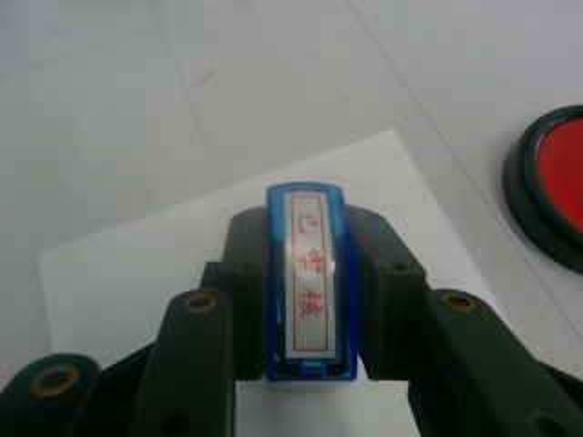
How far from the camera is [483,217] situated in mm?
154

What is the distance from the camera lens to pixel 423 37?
0.625ft

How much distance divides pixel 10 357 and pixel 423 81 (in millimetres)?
197

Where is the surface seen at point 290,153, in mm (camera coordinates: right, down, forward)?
(-1, -27, 164)

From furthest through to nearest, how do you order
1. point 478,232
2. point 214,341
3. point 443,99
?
point 443,99 → point 478,232 → point 214,341

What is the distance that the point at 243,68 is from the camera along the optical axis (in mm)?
181

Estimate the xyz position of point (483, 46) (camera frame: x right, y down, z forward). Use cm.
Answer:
(8.9, -8.0, 18.9)

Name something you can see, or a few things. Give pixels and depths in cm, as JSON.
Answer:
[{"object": "blue stamp", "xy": [312, 281], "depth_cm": 8.4}]

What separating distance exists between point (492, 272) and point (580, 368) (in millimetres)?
39

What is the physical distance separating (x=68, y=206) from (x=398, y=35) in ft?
0.546

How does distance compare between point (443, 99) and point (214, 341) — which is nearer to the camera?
point (214, 341)

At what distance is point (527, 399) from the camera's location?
0.168 feet

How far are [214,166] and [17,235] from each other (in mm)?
81

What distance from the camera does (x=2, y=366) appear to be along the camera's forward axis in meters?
0.129

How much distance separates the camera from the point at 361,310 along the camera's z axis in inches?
3.28

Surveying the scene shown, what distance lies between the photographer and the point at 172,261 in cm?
14.4

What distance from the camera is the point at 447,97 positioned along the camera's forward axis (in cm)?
17.6

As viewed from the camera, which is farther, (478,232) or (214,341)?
(478,232)
